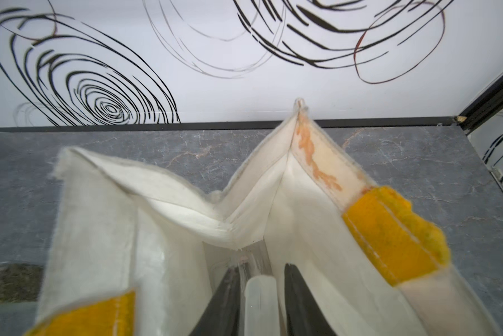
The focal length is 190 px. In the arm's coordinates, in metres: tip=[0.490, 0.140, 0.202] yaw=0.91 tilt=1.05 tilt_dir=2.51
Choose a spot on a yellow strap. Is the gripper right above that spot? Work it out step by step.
Yellow strap: at (394, 232)
Where the gripper would land: (268, 290)
Offset right in the image ≈ 0.062 m
Offset up in the image ≈ 0.014 m
Image right, in the arm's axes = (cos(yaw), sin(yaw)) = (cos(0.91), sin(0.91)) = (0.614, 0.790)
Image up, in the arm's axes = (-sin(yaw), cos(yaw)) = (-0.790, 0.614)
Move = offset right * image right + offset up * image up = 0.062 * (0.614, 0.790) + 0.014 * (-0.790, 0.614) = (0.027, 0.058) m
New position = tip + move = (0.490, 0.140) + (0.027, 0.058) = (0.517, 0.198) m
Distance to move = sqrt(0.027^2 + 0.058^2) = 0.064 m
Lined up (within 0.02 m)? 0.064 >= 0.02, so no
